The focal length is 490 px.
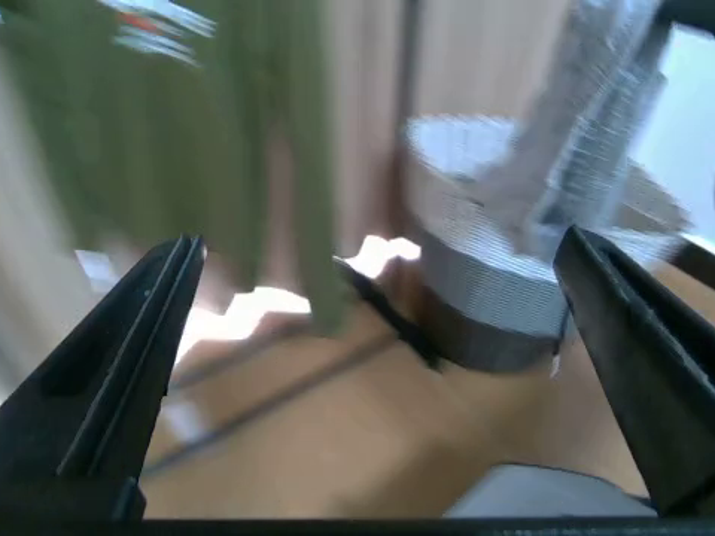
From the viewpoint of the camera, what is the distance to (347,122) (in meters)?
1.02

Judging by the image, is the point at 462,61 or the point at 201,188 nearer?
the point at 201,188

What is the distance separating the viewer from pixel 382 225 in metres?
1.28

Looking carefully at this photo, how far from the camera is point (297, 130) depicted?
54.3 centimetres

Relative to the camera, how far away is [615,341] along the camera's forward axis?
168mm

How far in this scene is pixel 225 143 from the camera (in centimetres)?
58.5

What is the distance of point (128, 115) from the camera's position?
61.2 centimetres

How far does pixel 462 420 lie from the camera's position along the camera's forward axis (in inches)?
40.11

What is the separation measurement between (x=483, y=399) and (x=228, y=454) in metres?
0.54

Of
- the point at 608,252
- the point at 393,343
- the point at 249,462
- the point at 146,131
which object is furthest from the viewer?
the point at 393,343

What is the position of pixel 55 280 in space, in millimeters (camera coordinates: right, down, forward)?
(-559, 23, 881)

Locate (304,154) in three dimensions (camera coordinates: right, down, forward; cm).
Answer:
(-6.3, -13.4, 56.9)

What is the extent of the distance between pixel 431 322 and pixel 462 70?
0.59 meters

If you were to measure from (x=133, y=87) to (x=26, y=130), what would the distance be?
0.20 m

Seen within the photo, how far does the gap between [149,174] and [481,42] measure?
0.84 metres

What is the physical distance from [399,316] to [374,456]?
1.131 ft

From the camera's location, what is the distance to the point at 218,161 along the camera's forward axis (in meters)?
0.60

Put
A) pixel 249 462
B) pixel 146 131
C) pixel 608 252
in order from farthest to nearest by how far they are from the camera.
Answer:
1. pixel 249 462
2. pixel 146 131
3. pixel 608 252

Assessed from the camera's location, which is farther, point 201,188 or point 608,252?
point 201,188

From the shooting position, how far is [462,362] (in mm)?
1096

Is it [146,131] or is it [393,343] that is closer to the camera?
[146,131]

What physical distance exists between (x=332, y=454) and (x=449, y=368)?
0.33 m

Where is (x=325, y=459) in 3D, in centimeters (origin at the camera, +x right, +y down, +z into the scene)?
(-6.4, 37.7, 95.8)
